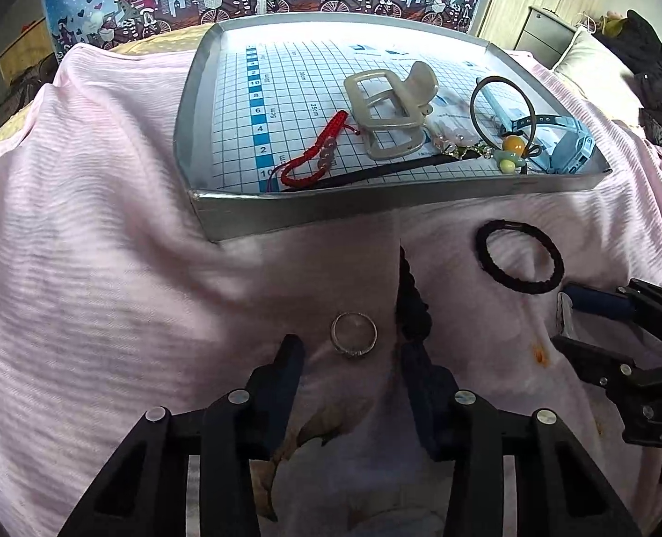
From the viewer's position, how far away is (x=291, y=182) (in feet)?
0.470

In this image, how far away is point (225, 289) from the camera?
0.113m

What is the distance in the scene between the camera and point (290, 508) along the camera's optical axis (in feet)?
0.236

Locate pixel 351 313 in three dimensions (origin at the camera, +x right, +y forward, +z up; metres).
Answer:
(0.008, 0.118, -0.019)

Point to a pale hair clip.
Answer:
(390, 108)

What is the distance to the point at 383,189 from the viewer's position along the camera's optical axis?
4.75 inches

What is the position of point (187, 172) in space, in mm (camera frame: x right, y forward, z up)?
(-63, 108, 41)

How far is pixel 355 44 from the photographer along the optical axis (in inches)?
9.14

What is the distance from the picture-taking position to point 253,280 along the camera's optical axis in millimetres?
119

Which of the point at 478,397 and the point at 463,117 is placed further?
the point at 463,117

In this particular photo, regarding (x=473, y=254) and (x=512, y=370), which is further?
(x=473, y=254)

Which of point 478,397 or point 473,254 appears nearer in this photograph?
point 478,397

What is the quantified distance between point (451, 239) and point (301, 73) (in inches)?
6.94

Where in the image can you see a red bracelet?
(311, 160)

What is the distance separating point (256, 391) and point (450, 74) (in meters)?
0.317

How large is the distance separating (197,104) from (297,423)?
0.598 feet

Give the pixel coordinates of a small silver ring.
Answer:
(354, 332)

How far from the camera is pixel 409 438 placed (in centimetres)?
8.9

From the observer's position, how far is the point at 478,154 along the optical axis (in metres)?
0.165

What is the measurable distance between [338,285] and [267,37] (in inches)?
10.70
